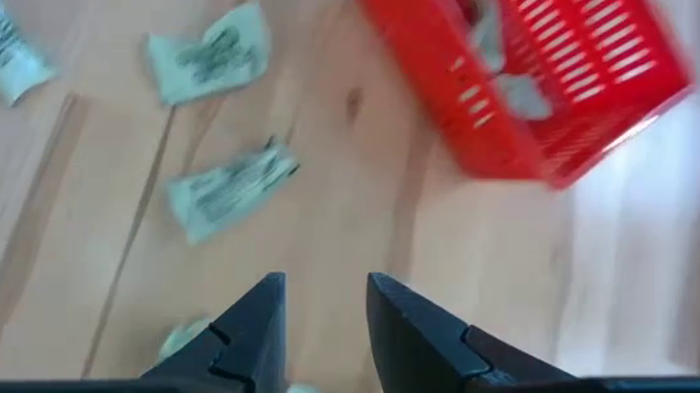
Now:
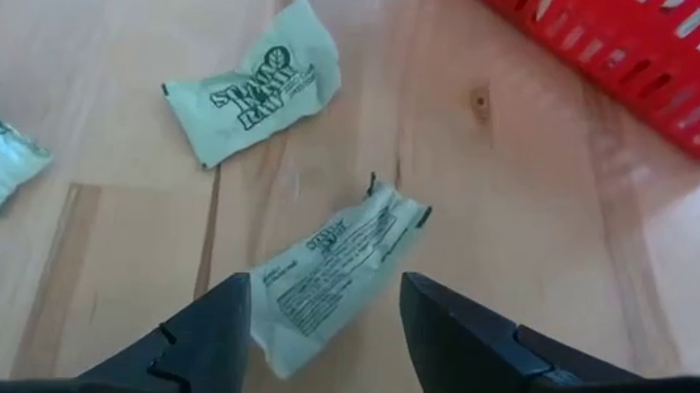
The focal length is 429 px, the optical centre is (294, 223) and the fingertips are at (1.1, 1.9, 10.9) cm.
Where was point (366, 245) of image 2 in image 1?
[255, 179]
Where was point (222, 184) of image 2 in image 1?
[174, 119]
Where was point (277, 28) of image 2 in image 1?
[232, 18]
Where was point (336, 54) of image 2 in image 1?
[267, 48]
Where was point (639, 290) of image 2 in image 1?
[401, 241]
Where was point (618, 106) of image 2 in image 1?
[435, 126]
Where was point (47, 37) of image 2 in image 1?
out of view
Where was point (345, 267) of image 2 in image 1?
[240, 190]
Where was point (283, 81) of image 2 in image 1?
[229, 57]
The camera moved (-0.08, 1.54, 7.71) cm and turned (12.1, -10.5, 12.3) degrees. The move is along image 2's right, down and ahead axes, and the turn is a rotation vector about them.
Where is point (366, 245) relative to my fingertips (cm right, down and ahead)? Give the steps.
Same point in image 1: (255, 179)
Lens distortion: small
With the camera's turn undone = (255, 179) rotated by (-12.1, 10.5, -12.3) degrees = (335, 270)
Disparity in x = 335 − 366 = -31 px
Pixels from centre = 335 − 294 = 41 px
Depth = (focal length × move right − pixels from centre × move ahead) / disparity = (429 × (-0.08) − 41 × 7.71) / (-31) = (-34.32 − 316.11) / (-31) = -350.43 / (-31) = 11.3 cm
Right of the camera = (x − centre x) × depth / focal length = (366 − 294) × 11.3 / 429 = 1.9 cm
Down from the camera = (y − centre y) × depth / focal length = (245 − 223) × 11.3 / 429 = 0.6 cm
From the fingertips = (right, down, depth) − fingertips = (1.9, 0.6, 11.3) − (1.1, 1.9, 10.9) = (0.8, -1.3, 0.4) cm
Between the fingers? maybe
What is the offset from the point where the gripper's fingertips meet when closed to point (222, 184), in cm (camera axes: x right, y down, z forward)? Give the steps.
Same point in image 1: (174, 119)
Lens distortion: small
With the camera's turn undone = (174, 119) rotated by (-12.1, 10.5, -12.3) degrees = (248, 231)
Disparity in y = 231 − 184 = 47 px
Pixels from centre = 231 − 223 = 8 px
Depth = (focal length × move down − pixels from centre × move ahead) / disparity = (429 × 1.54 − 8 × 7.71) / 47 = (660.66 − 61.68) / 47 = 598.98 / 47 = 12.7 cm
Right of the camera = (x − centre x) × depth / focal length = (222 − 294) × 12.7 / 429 = -2.1 cm
Down from the camera = (y − centre y) × depth / focal length = (184 − 223) × 12.7 / 429 = -1.2 cm
From the fingertips = (right, down, depth) − fingertips = (-2.1, -1.2, 12.7) − (1.1, 1.9, 10.9) = (-3.2, -3.1, 1.8) cm
Between the fingers? no
